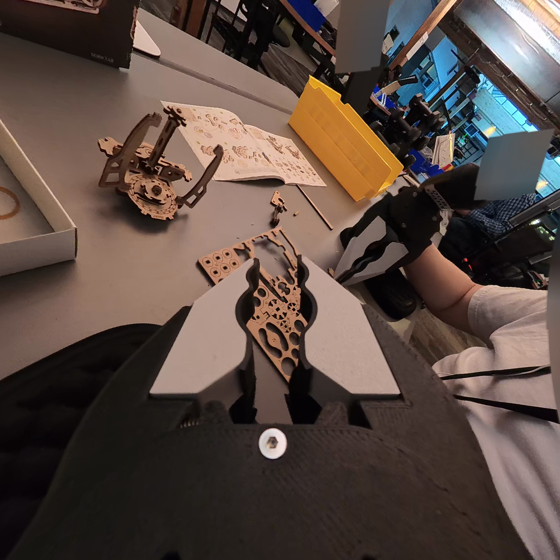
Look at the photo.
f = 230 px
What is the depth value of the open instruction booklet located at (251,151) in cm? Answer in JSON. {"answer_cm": 36.1}
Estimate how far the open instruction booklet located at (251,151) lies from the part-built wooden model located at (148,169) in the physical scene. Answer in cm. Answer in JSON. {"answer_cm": 19.6}
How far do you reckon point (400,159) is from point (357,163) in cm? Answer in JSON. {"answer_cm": 87.5}
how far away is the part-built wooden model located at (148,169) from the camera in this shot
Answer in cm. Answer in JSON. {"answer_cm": 20.9}
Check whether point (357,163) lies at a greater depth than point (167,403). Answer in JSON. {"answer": true}
